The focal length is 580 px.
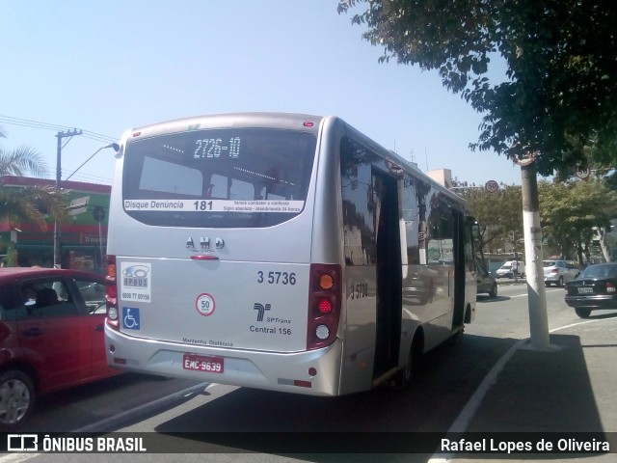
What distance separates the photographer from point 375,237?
20.6 feet

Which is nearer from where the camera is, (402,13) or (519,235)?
(402,13)

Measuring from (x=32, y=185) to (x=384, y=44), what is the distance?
17098 mm

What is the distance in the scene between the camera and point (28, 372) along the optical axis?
6051 millimetres

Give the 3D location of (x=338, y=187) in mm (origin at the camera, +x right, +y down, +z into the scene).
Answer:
(279, -402, 5305)

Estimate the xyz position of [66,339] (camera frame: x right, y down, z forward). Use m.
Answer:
(-2.76, 1.22, 6.58)

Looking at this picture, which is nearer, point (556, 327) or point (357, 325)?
point (357, 325)

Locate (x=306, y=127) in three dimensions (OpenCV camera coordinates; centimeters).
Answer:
(-2, -97, 543)

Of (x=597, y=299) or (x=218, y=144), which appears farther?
(x=597, y=299)

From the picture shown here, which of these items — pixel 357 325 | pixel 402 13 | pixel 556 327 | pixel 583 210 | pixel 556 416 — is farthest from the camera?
pixel 583 210

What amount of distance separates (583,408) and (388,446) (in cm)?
277

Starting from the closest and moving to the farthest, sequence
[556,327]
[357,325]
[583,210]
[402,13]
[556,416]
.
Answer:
[357,325] → [556,416] → [402,13] → [556,327] → [583,210]

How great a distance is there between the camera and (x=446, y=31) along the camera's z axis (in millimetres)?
8156

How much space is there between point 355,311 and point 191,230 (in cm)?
177

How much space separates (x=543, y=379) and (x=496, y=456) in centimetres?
357

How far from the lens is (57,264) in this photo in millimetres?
24047

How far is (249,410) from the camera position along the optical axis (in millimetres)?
6656

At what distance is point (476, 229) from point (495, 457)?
322 inches

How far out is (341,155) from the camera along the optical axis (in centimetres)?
546

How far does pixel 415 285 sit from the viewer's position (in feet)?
25.0

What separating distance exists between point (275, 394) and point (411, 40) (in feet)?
17.6

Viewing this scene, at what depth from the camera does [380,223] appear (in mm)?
6812

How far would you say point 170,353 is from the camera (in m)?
5.64
